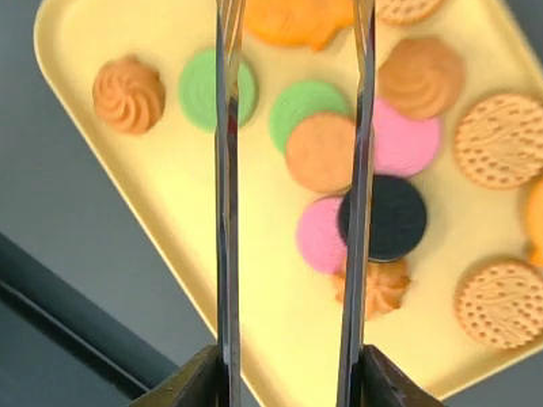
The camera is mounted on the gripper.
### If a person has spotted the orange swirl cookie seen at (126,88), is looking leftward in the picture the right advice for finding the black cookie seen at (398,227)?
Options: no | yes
no

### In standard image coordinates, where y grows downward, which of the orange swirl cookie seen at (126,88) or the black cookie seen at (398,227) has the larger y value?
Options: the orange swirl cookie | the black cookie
the black cookie

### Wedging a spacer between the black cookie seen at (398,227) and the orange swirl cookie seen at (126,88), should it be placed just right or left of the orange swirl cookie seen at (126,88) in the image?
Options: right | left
right

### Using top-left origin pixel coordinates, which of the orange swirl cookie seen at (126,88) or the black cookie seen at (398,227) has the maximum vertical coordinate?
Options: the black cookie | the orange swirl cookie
the black cookie

